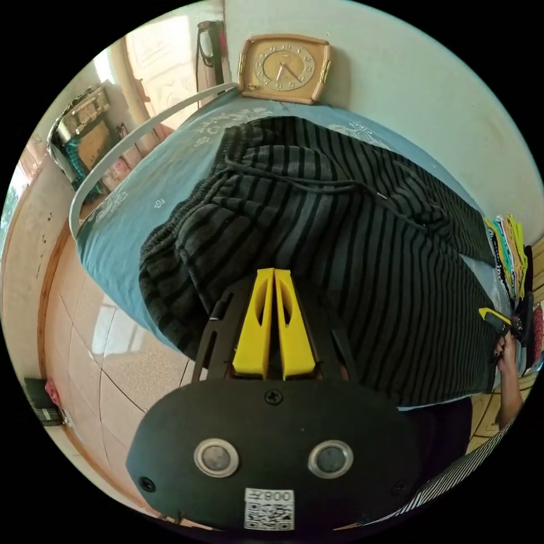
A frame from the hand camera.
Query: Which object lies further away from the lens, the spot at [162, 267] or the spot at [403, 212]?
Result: the spot at [403, 212]
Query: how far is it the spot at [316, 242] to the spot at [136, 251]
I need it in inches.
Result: approximately 12.7 inches
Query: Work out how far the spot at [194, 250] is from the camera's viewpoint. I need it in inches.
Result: approximately 6.5 inches
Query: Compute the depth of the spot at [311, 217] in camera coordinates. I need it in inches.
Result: approximately 8.7 inches
